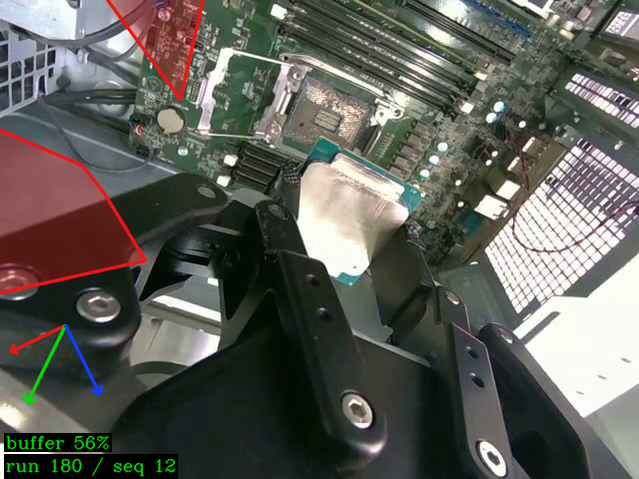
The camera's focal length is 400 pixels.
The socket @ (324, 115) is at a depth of 30.7 cm.
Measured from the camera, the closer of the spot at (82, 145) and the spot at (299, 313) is the spot at (299, 313).
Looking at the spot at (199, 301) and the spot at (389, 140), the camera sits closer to the spot at (199, 301).
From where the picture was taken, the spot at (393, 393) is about 7.6 cm away.
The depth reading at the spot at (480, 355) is 9.1 cm.
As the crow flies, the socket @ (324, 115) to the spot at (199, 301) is 17.0 cm.
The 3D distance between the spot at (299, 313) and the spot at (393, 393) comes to 2.4 cm.
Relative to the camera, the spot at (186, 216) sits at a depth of 9.2 cm.
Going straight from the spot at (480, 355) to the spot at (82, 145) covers 32.7 cm.
